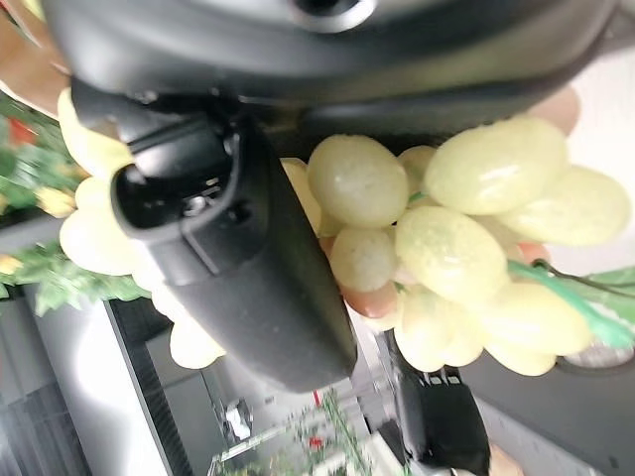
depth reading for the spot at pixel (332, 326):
8.1 cm
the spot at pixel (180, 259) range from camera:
5.4 cm
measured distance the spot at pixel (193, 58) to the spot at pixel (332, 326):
6.6 cm
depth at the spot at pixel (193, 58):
4.4 cm
